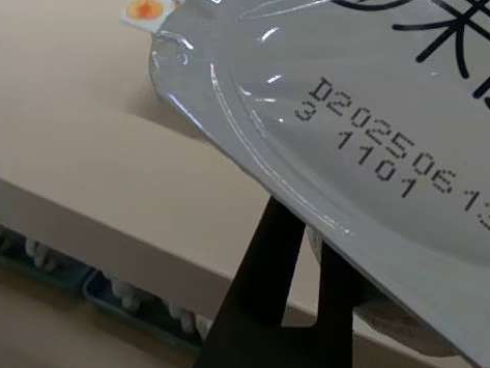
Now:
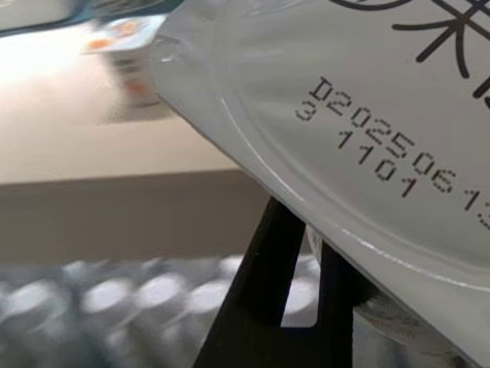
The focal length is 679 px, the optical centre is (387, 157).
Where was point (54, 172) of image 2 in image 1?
[43, 170]
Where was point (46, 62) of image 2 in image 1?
out of view
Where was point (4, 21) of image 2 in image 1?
out of view
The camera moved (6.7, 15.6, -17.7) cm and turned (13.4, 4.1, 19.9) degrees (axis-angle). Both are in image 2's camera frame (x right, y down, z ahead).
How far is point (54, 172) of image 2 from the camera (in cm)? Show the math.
Same point in image 1: (43, 170)
Lens distortion: small
Corrected for the turn = (43, 170) rotated by (-13.4, -4.1, -19.9) degrees = (16, 472)
Disparity in y = 472 - 172 = 300 px
Pixels from centre = 472 - 157 = 315 px
Depth = (focal length * move down - pixels from centre * move ahead) / disparity = (679 * 15.6 - 315 * (-17.7)) / 300 = (10592.4 - (-5575.5)) / 300 = 16167.9 / 300 = 53.9 cm
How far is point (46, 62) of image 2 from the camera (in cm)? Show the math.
Same point in image 1: out of view, so can't triangulate
Depth ~ 71.6 cm
